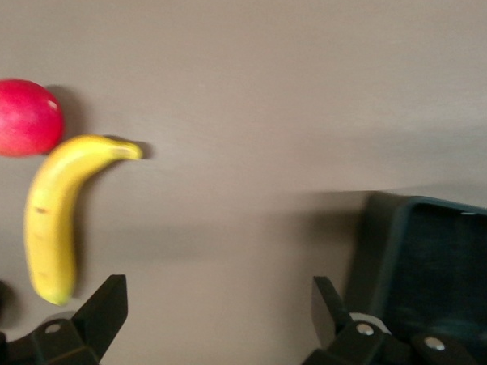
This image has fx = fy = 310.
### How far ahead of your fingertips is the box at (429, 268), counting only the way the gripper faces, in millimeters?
133 mm.

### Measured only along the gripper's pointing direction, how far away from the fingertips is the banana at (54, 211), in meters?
0.144 m.

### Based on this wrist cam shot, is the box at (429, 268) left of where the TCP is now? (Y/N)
N.

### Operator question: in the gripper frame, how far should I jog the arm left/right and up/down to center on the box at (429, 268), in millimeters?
Right by 195 mm / down by 40 mm.

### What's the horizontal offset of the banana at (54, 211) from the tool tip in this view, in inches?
Left by 6.7 in.

